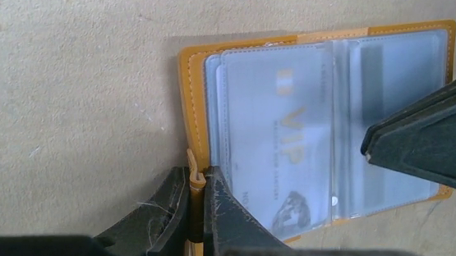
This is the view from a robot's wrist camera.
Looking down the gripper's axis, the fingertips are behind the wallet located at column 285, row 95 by 3.1 centimetres.
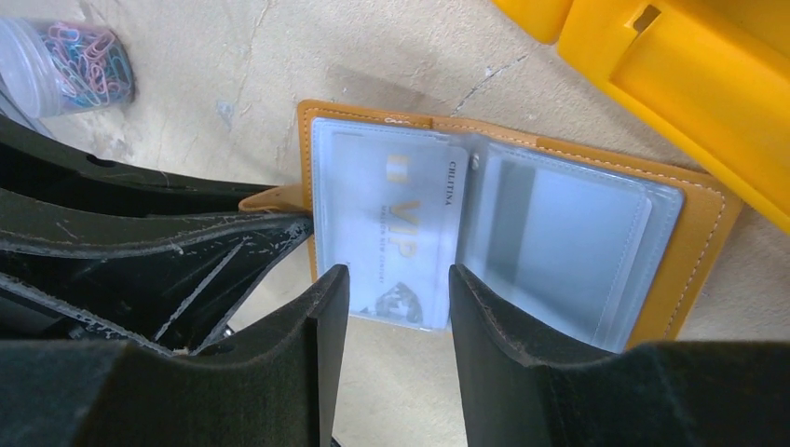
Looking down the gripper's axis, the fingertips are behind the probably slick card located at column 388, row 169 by 3.5 centimetres.
